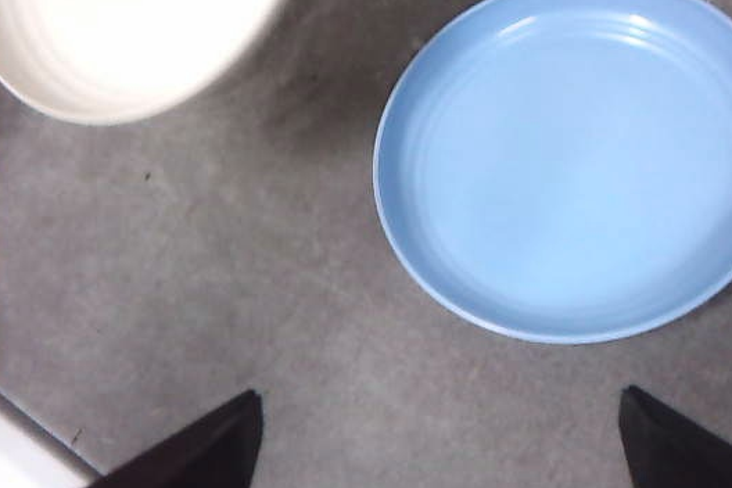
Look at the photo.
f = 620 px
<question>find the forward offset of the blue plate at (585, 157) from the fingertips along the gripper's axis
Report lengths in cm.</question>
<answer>21.7 cm</answer>
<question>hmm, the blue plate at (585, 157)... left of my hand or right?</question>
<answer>right</answer>
